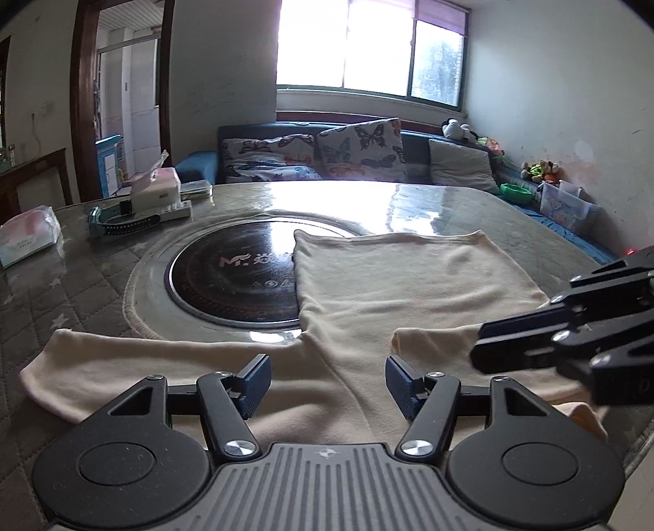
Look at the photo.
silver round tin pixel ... can't see any silver round tin
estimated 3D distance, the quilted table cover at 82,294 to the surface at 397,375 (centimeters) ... 32.3
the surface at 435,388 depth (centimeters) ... 9.8
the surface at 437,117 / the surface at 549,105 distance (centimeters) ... 127.2
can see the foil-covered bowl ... no
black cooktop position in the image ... 233,274
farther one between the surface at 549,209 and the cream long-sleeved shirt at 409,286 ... surface at 549,209
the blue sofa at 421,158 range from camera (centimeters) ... 210.9
